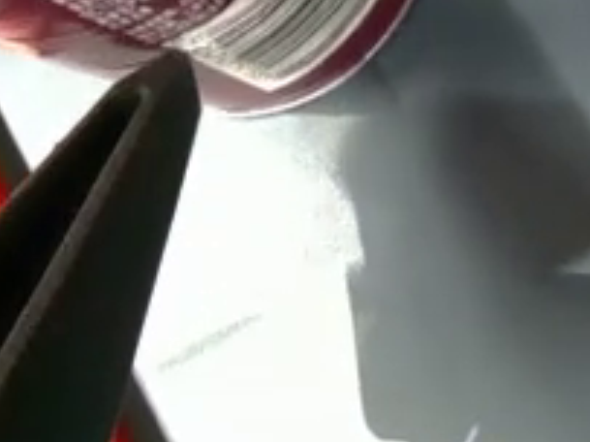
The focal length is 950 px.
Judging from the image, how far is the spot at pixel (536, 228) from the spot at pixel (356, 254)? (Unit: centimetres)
Close to 3.2 centimetres.

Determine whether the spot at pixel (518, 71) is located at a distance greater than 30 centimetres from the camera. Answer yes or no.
no

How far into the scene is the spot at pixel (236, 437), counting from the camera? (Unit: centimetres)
I'd estimate 17.8 centimetres.

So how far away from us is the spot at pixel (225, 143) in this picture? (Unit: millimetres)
Somewhere near 182 millimetres.

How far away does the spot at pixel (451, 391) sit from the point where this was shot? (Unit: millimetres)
Roughly 163 millimetres from the viewpoint.

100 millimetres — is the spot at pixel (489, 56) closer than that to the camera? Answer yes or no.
no

